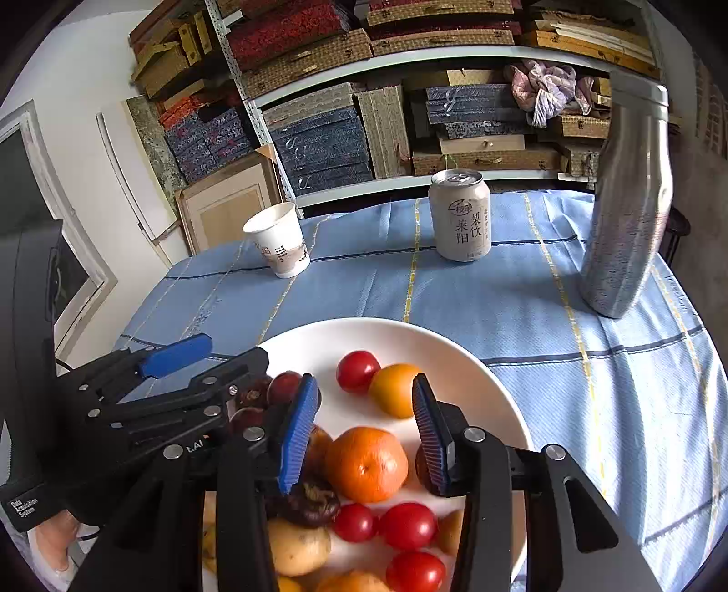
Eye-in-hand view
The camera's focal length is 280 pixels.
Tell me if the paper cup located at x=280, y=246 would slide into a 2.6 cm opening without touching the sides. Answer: nope
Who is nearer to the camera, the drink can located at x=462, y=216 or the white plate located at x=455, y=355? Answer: The white plate is nearer.
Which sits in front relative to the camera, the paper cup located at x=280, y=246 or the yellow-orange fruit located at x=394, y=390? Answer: Closer: the yellow-orange fruit
